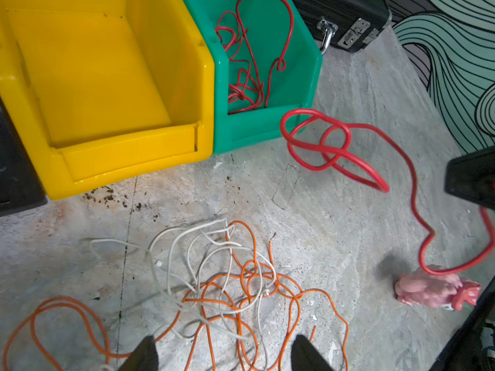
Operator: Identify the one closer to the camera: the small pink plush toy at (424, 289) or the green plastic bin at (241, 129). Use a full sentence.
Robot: Of the two, the small pink plush toy at (424, 289) and the green plastic bin at (241, 129), the one nearest the camera is the green plastic bin.
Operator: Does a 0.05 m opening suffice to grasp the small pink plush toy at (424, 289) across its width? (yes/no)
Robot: yes
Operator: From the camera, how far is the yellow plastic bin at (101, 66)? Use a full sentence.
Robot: The distance from the camera to the yellow plastic bin at (101, 66) is 212 mm.
